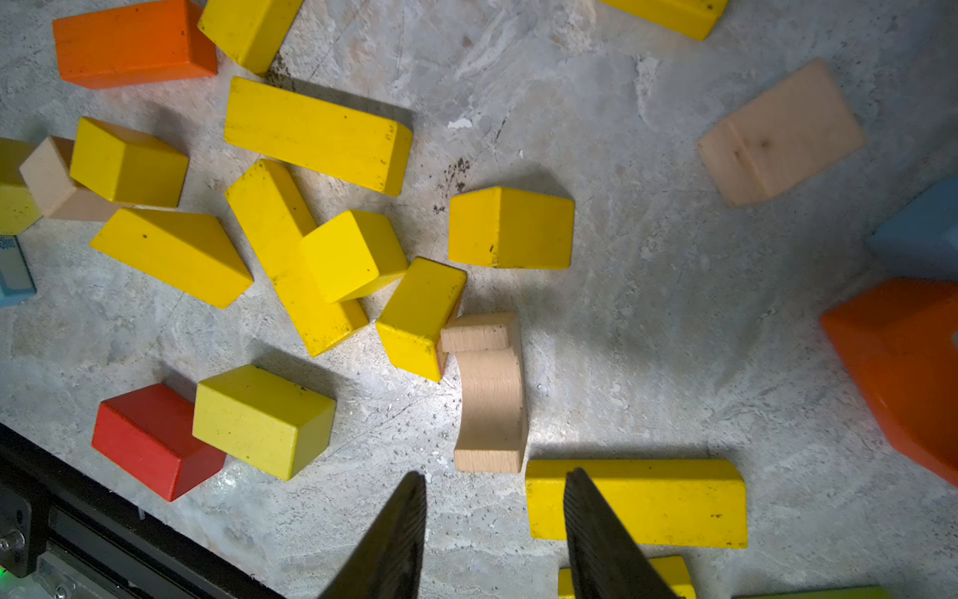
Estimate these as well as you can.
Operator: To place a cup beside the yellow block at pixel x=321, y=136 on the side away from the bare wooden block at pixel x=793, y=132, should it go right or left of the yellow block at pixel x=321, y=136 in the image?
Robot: left
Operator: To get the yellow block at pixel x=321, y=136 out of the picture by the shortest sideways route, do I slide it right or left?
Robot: left
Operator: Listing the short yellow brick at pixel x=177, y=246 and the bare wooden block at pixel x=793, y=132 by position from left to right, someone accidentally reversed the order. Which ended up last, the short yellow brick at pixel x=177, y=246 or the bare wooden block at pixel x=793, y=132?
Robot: the short yellow brick
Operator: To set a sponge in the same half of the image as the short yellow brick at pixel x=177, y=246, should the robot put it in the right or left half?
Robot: left
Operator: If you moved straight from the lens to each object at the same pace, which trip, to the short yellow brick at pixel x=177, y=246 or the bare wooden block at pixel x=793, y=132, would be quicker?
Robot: the bare wooden block
